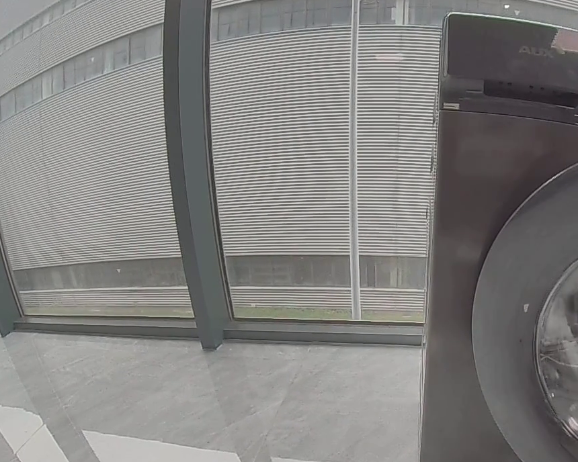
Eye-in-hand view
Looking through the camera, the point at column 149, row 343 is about 1498 mm away.
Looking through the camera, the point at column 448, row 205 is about 417 mm away.
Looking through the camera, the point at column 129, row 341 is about 1541 mm away.
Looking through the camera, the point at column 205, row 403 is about 1017 mm away.
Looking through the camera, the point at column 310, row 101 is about 1211 mm away.
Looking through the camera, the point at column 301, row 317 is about 1386 mm away.
